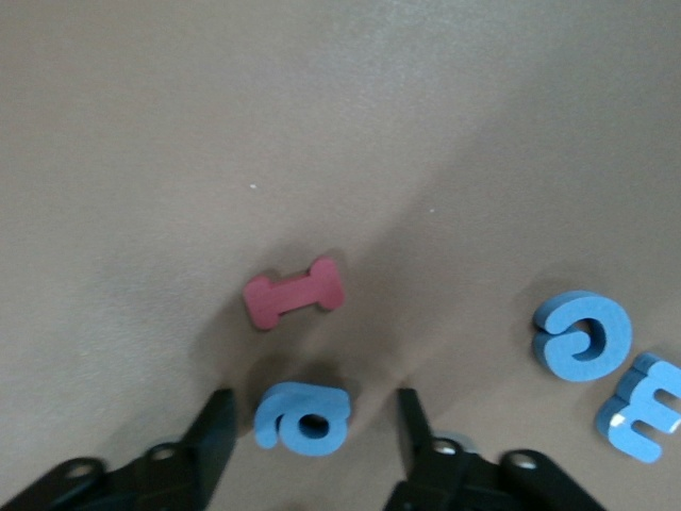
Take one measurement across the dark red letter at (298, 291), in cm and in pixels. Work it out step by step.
Actual size ≈ 3.3 cm
Edge pixels: (246, 307), (340, 279)
Apparent size = √((340 - 246)² + (307 - 279)²) = 98 px
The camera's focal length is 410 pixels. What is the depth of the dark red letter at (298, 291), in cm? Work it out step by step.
Distance from the camera = focal length · actual size / apparent size = 410 · 3.3 / 98 = 13.8 cm
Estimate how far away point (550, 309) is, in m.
0.143
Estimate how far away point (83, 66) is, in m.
0.133
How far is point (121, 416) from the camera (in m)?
0.153
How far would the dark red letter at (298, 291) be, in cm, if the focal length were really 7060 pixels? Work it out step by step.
Distance from the camera = focal length · actual size / apparent size = 7060 · 3.3 / 98 = 237.7 cm
